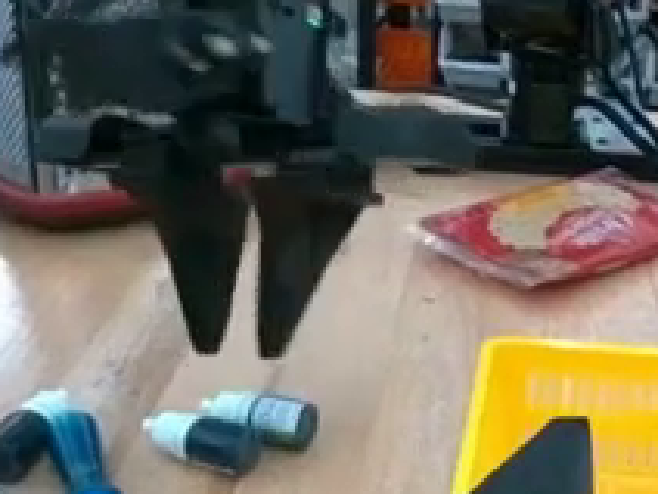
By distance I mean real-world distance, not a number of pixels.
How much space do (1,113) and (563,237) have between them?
12.66 inches

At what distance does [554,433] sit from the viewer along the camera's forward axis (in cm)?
9.9

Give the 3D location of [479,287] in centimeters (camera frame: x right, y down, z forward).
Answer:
(8.2, 2.2, 55.2)

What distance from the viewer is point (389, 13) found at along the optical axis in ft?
8.564

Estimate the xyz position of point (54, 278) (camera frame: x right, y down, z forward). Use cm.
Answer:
(-13.6, 1.7, 57.2)

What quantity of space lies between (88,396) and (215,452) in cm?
8.1

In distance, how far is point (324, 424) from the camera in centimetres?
43.7

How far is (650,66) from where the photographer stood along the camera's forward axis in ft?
7.324

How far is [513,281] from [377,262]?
8.3cm

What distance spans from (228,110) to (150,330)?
0.546 feet

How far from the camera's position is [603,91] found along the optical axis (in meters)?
0.720

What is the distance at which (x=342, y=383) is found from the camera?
1.538 ft

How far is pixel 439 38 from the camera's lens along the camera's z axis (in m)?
2.586

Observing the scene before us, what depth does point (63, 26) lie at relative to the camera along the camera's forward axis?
0.368 m

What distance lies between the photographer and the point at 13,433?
0.415 meters

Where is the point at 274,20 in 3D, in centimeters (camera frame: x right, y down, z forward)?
(-1.7, -8.2, 38.8)
